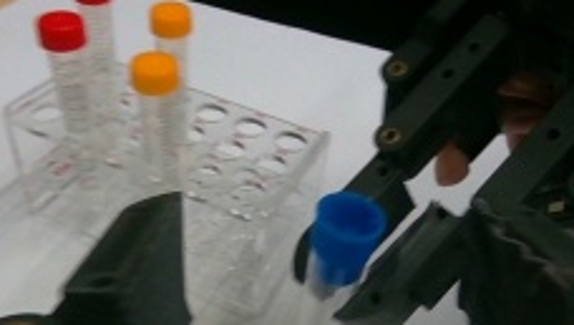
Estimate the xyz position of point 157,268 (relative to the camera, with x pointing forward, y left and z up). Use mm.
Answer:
(83, 20, -16)

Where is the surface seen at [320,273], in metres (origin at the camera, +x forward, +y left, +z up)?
(0.133, -0.008, -0.027)

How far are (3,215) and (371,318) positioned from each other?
265 millimetres

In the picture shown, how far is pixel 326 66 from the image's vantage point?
49.9 cm

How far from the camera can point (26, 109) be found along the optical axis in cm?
28.4

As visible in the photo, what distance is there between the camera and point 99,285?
2.85 inches

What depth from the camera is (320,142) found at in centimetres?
29.3

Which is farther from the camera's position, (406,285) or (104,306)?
(406,285)

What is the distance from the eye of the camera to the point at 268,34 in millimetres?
535

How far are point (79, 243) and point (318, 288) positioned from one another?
0.213 m

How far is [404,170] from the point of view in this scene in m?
0.159

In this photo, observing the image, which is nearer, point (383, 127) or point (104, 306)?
point (104, 306)

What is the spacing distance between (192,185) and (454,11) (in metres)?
0.142

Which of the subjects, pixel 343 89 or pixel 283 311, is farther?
pixel 343 89

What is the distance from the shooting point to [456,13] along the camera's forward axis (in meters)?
0.166

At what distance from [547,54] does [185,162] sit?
0.168m

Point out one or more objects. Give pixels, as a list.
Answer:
- clear plastic tube rack (245, 180)

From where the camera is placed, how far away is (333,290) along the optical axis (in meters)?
0.138
